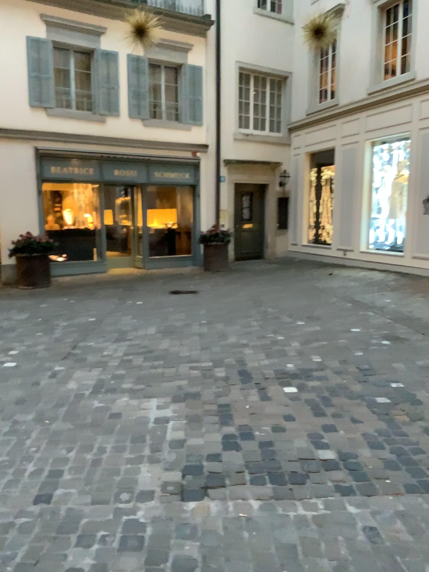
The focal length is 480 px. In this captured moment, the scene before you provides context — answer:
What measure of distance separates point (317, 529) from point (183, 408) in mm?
1384

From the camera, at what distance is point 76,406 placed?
3268mm

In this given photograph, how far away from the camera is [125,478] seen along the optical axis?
2.42 metres

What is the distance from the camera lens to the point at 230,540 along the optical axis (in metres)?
1.97

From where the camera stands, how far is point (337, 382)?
3682 millimetres

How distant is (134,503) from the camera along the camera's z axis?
222 centimetres

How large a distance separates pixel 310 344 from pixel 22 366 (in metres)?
2.65

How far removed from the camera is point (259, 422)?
3.05m

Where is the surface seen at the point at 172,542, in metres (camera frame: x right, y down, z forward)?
(-0.17, 1.08, 1.95)

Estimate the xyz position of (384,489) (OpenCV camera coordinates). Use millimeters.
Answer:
(834, 1024, 2332)

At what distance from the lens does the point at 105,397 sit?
11.2 feet

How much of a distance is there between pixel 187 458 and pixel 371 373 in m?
1.88

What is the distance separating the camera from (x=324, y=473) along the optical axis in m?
2.46

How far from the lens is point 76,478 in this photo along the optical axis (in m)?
2.42

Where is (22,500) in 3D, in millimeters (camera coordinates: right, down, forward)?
(-902, 1041, 2252)

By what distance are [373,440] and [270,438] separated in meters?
0.60
